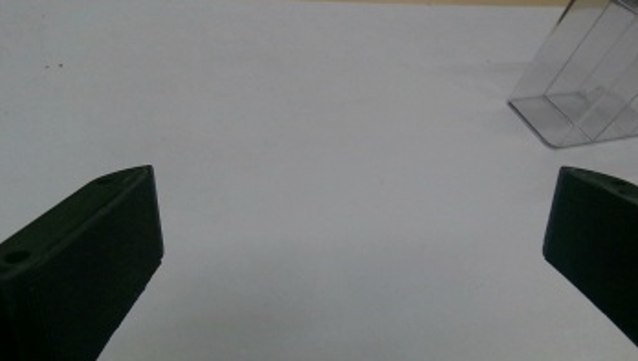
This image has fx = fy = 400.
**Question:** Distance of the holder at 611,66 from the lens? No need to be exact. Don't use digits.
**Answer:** twenty-four centimetres

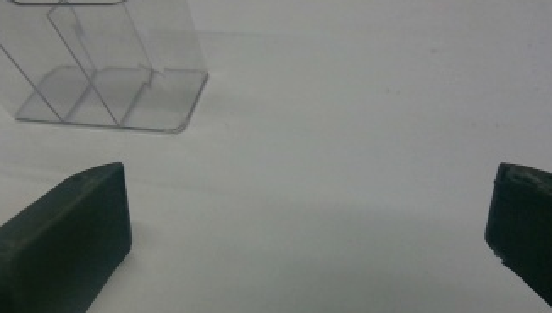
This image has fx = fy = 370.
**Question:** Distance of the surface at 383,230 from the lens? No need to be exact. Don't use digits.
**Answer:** seventeen centimetres

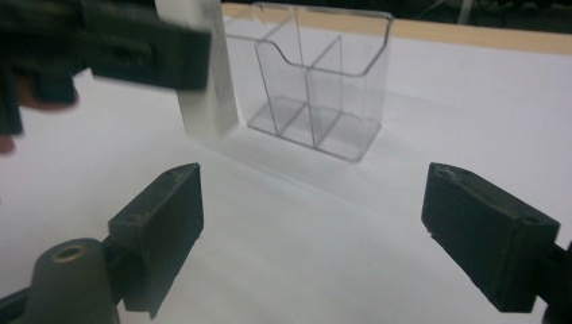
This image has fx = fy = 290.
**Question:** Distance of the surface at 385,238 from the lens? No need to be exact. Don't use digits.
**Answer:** twenty centimetres

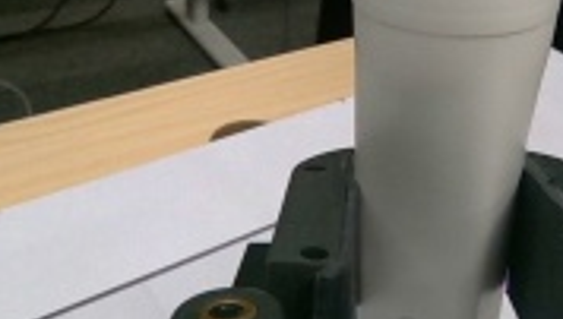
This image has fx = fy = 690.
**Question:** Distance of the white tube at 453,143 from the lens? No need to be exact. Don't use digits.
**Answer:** nine centimetres

